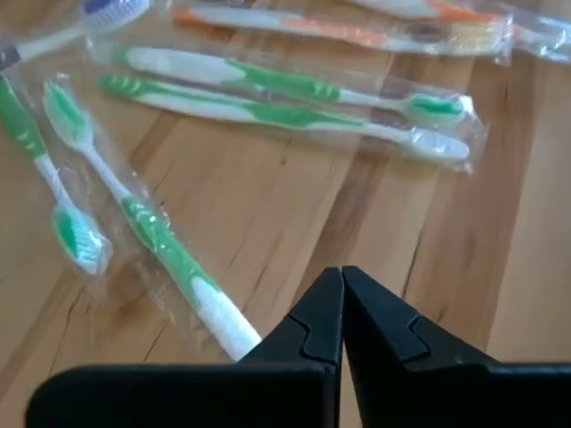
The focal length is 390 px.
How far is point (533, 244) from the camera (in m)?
0.19
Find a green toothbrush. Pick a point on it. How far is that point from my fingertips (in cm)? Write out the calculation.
Where the fingertips would meet: at (346, 279), depth ≈ 10.9 cm
Green toothbrush: at (202, 69), depth ≈ 20.0 cm
Forward = object depth − fingertip depth = 20.0 − 10.9 = 9.1 cm
Right of the fingertips ≈ -6.6 cm
Down from the fingertips ≈ -9.3 cm
Distance = √(forward² + right² + down²) = √(9.1² + (-6.6)² + (-9.3)²) = 14.6 cm
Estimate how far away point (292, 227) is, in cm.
17.9
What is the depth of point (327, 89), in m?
0.20
